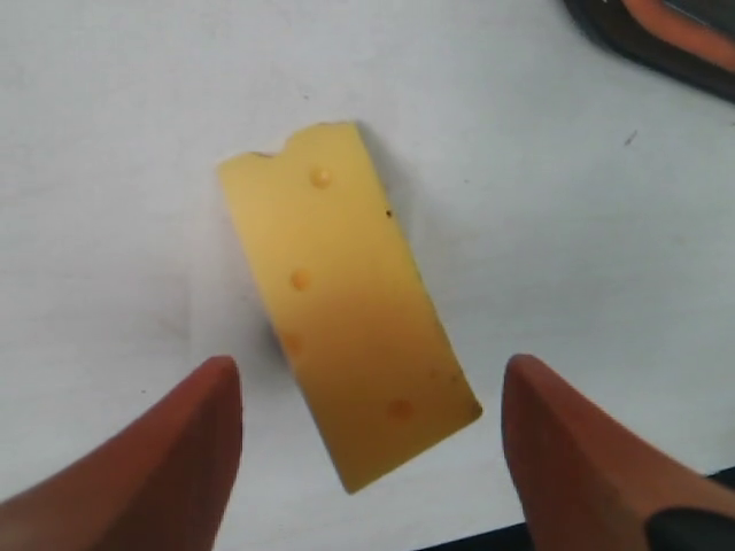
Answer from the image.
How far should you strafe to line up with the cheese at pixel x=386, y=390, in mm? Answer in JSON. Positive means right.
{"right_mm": 2}
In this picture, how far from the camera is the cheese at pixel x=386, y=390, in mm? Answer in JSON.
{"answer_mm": 108}
